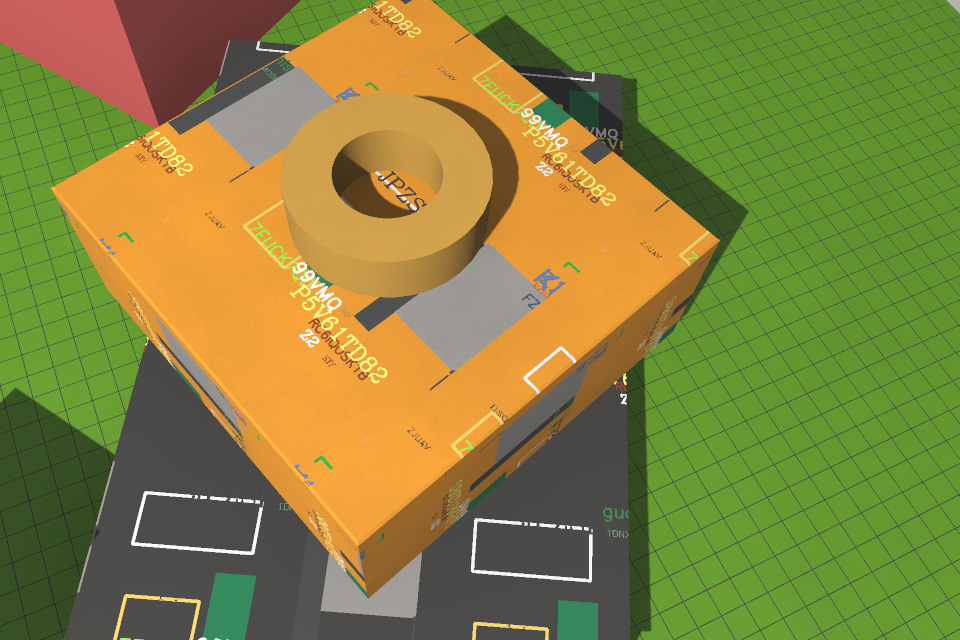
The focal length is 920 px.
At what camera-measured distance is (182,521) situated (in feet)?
0.962

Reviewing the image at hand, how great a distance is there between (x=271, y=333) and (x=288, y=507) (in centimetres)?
6.8

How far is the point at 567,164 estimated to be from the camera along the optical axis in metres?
0.296

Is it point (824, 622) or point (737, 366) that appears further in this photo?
point (737, 366)

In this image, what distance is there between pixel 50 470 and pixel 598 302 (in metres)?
0.204

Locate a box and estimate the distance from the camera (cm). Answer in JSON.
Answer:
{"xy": [387, 372], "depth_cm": 25.6}

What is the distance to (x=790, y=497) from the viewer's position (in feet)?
1.115

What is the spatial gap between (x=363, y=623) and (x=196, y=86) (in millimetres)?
251

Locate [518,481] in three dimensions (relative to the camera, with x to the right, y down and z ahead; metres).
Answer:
(0.013, 0.054, 0.307)

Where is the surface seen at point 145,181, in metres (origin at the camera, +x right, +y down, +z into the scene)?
(-0.102, -0.042, 0.282)

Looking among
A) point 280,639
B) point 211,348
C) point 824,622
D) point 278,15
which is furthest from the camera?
point 278,15

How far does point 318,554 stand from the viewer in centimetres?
29.1

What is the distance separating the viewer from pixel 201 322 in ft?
0.853

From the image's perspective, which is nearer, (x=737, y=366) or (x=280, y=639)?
(x=280, y=639)

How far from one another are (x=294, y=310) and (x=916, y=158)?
308 mm

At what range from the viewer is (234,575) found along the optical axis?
0.286m

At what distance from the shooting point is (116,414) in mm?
339

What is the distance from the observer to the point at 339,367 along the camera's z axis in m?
0.256
